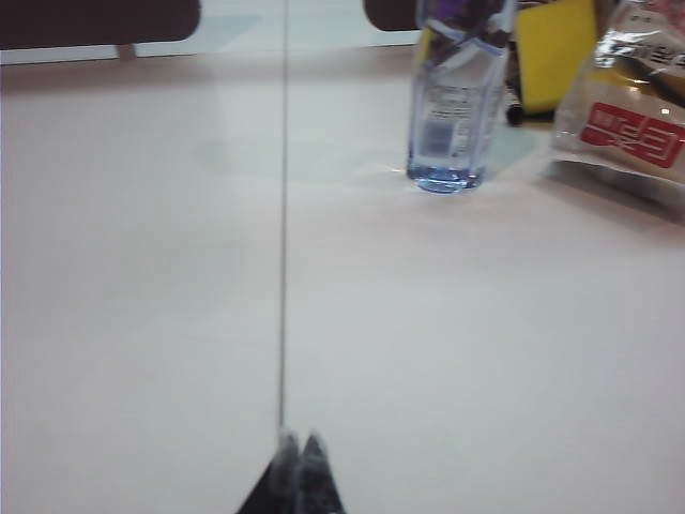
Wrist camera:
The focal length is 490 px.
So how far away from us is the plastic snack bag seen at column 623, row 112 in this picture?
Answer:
approximately 0.34m
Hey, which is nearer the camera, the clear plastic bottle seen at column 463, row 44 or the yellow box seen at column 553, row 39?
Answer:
the clear plastic bottle
